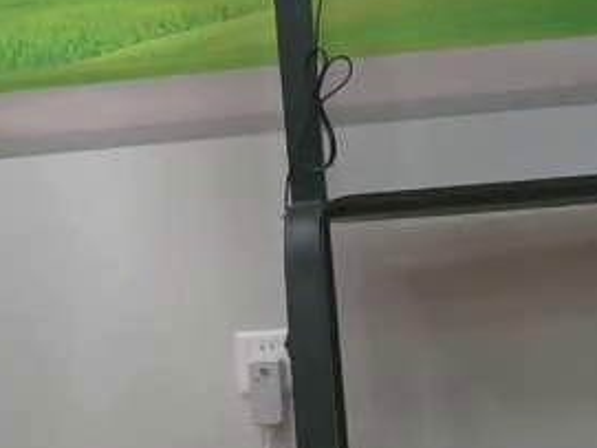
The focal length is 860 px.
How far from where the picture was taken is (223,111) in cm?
115.0

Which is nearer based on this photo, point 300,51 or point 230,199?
point 300,51

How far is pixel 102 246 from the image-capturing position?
46.11 inches

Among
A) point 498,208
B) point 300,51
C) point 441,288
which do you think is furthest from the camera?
point 441,288

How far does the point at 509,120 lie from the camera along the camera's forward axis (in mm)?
1100

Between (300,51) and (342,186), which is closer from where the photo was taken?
(300,51)

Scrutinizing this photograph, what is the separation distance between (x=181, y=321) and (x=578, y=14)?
2.124ft

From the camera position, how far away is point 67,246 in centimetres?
117.8

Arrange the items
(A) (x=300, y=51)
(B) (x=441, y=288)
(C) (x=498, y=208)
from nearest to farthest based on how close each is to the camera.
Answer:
(C) (x=498, y=208)
(A) (x=300, y=51)
(B) (x=441, y=288)

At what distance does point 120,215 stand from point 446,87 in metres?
0.457

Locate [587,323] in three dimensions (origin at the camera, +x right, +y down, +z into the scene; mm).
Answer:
(376, 128, 1082)

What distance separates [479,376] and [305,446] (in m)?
0.351

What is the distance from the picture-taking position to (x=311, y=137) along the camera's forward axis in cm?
99.0

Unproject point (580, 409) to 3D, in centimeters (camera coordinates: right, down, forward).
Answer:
(37.0, 24.2, 108.2)

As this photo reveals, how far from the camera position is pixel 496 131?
3.615ft

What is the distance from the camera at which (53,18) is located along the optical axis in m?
1.181

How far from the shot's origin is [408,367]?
111.3 cm

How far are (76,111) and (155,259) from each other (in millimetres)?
217

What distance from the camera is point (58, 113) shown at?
3.870 feet

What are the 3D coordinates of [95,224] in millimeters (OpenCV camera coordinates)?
(-264, 3, 1172)

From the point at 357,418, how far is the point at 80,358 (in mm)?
380

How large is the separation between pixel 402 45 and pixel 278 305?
37.1 cm

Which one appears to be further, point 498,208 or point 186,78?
point 186,78
